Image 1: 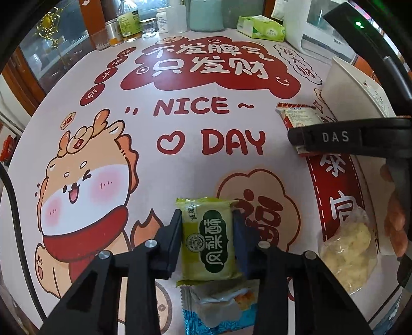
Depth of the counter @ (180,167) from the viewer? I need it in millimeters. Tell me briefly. I'd estimate 148 mm.
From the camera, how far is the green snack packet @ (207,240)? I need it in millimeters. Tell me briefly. Close to 102 mm.
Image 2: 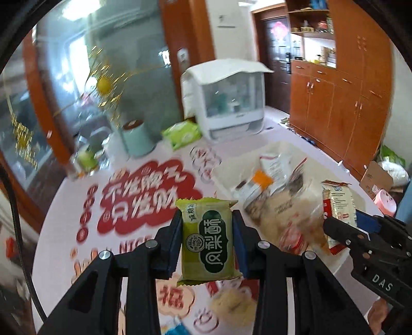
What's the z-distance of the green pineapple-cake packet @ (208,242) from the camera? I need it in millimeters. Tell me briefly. Maybe 101 mm.
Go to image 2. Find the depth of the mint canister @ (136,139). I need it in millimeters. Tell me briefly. 562 mm from the camera.
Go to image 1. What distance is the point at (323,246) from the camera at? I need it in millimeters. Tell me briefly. About 109 mm from the camera.
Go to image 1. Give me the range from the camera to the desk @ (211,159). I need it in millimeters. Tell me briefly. About 152 mm from the camera.
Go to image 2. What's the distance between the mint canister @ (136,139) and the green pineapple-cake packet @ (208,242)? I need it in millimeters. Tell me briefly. It comes to 563 mm.
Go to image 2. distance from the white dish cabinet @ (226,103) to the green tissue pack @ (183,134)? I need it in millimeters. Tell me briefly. Straight line: 202 mm.
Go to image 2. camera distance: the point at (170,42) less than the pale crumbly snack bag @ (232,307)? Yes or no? no
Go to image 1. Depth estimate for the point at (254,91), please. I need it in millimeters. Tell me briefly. The camera is 200 mm from the point at (254,91).
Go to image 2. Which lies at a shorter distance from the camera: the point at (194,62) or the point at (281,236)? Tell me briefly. The point at (281,236), I think.
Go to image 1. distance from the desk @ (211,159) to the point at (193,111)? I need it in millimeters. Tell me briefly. Close to 70 mm.
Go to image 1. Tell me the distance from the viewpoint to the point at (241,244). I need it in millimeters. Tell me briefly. The depth is 83 mm.
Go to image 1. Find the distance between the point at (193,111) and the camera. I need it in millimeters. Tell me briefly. The camera is 179 mm from the point at (193,111).
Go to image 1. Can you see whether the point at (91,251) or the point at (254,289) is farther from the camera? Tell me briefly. The point at (91,251) is deeper.
